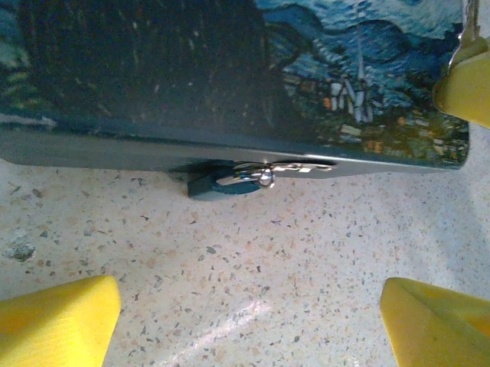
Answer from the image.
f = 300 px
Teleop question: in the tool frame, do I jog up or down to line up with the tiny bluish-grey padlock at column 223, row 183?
up
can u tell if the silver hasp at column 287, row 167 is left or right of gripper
right
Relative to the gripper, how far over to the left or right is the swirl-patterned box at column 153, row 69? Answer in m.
0.018 left
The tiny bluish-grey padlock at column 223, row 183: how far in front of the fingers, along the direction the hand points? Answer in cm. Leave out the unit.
3.3
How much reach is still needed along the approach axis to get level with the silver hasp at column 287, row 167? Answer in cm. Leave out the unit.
1.5
